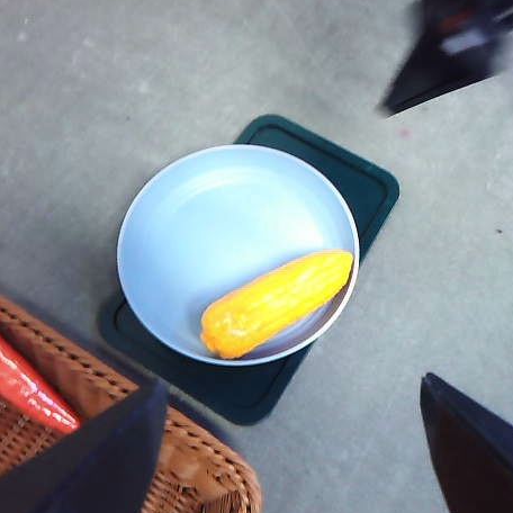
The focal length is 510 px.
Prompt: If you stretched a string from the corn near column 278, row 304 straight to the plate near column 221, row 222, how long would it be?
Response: 11.4 cm

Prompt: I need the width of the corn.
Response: 4.6 cm

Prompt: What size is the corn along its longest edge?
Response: 14.2 cm

